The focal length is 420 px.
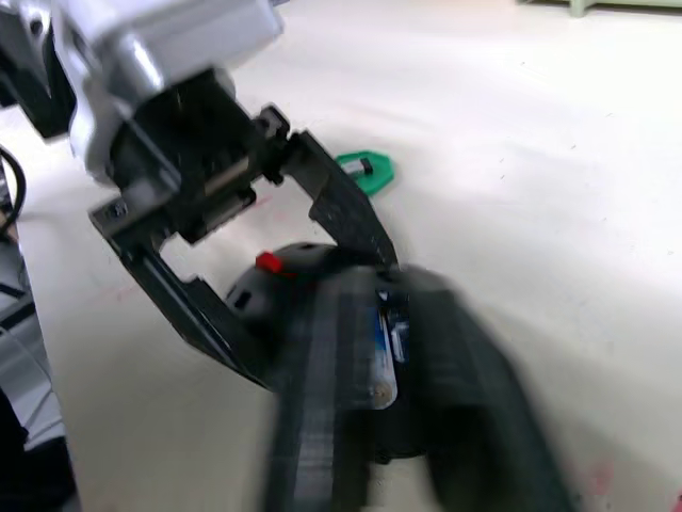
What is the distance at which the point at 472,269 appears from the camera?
0.18 m

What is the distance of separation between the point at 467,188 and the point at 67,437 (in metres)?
0.21

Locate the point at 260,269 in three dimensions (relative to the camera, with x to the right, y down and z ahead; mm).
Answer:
(-33, 7, 173)

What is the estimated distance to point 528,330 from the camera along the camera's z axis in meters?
0.15

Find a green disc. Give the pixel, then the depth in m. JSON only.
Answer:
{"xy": [379, 173], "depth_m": 0.243}

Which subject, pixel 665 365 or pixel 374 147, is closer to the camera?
pixel 665 365

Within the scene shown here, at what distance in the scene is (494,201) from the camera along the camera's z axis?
0.682 ft

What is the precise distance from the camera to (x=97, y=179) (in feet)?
0.50

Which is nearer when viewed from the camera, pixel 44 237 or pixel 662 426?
pixel 662 426

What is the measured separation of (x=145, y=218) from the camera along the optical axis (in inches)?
5.37

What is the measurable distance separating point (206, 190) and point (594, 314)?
0.15 m

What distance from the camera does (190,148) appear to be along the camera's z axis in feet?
0.43

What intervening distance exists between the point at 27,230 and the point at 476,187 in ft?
1.03

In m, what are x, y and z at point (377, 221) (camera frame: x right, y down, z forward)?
(0.015, -0.012, 0.164)

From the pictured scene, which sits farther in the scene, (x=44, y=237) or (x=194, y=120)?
(x=44, y=237)

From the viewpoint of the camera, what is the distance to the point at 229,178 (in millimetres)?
150

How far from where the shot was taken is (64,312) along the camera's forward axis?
0.22 m

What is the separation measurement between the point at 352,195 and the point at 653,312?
11.8 cm
